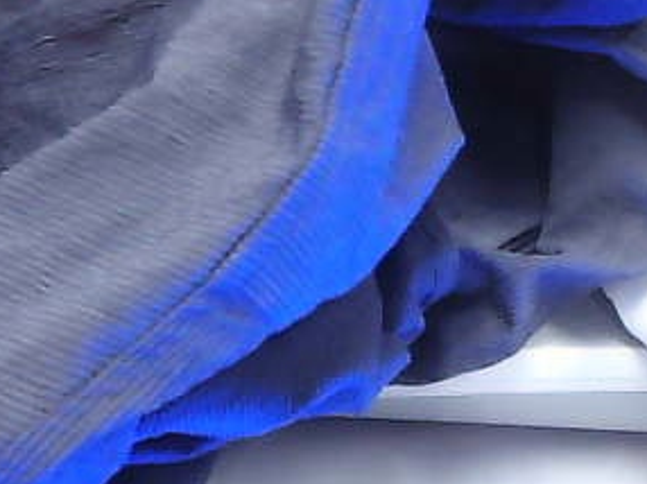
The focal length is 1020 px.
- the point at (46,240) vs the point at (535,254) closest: the point at (46,240)
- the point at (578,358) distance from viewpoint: 29.7 centimeters
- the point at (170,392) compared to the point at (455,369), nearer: the point at (170,392)
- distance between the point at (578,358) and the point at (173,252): 15.8 centimeters
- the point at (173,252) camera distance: 18.1 centimeters
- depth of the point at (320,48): 18.7 centimeters
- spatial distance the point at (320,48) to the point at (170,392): 6.7 centimeters
